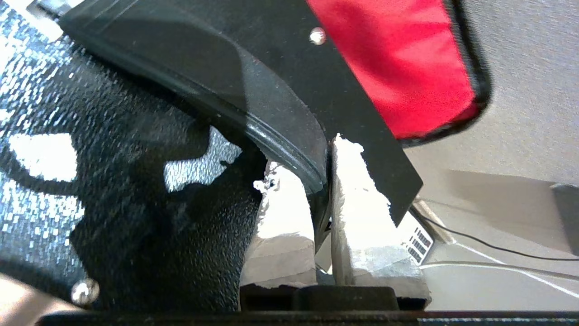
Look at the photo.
Q: Check which of the surface at (414, 59) and the surface at (388, 264) is farther from the camera.
A: The surface at (414, 59) is the more distant one.
Q: From the camera, how far is the surface at (407, 116)?
A: Its depth is about 26.9 cm.
Q: Who's closer to the camera, the surface at (539, 42) or the surface at (413, 141)?
A: It's the surface at (539, 42).
Q: Is it the case that the surface at (438, 289) lies farther from the camera than the surface at (557, 50)? Reply YES or NO.
A: YES.
Q: What is the true 3D distance from the surface at (407, 116) to the surface at (414, 59)?
A: 5.7 cm
Q: Find the distance between the surface at (388, 264) and the surface at (539, 42).
A: ~20.6 cm
